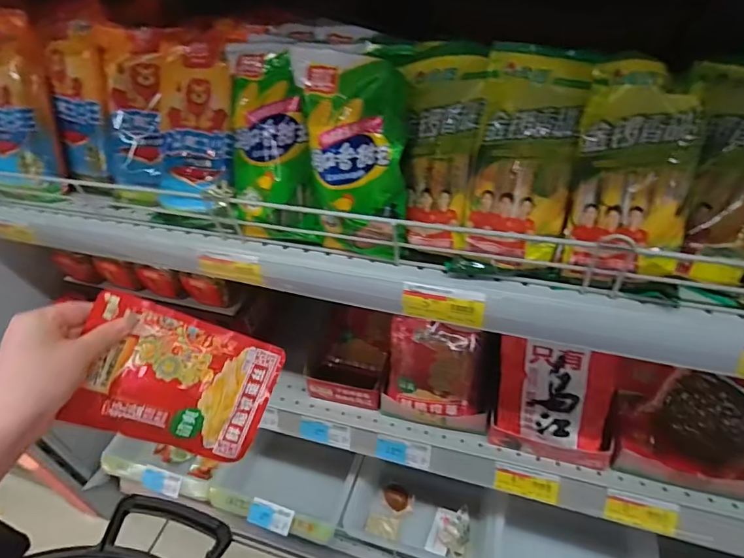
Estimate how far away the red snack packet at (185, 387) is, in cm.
40.5
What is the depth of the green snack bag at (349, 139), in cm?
43.8
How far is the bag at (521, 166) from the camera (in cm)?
41.4
